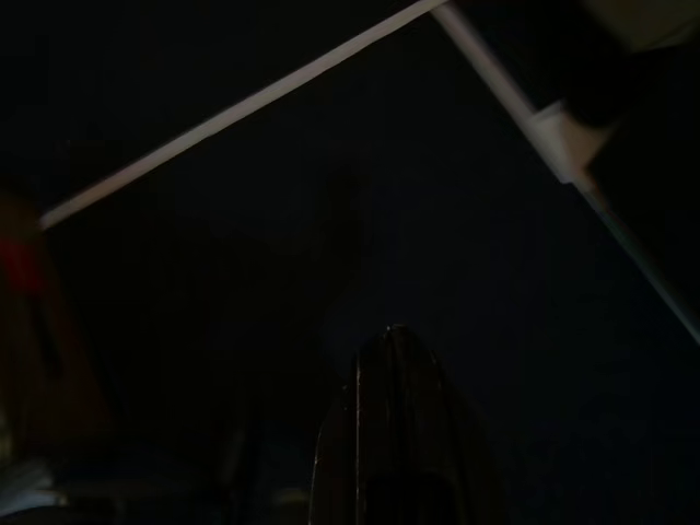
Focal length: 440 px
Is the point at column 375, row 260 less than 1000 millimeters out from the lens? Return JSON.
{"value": true}
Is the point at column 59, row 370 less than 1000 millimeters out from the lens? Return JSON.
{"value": true}
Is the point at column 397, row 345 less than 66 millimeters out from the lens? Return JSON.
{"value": false}
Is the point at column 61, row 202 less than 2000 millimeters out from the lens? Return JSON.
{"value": true}
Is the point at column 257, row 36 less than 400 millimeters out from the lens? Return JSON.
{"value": false}
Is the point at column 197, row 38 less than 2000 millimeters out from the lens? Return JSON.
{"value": true}
